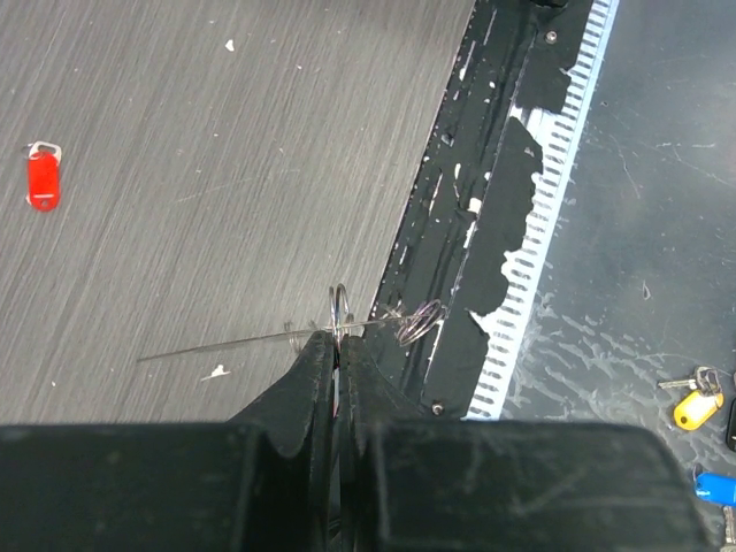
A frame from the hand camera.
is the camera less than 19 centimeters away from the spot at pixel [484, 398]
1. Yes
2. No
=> 2
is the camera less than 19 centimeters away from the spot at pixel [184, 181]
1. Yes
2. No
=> 2
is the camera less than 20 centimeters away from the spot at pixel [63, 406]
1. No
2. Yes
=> 1
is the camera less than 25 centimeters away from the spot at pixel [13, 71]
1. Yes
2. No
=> 2
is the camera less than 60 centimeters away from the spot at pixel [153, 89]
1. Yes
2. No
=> 1
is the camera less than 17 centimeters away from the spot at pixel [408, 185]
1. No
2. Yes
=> 1
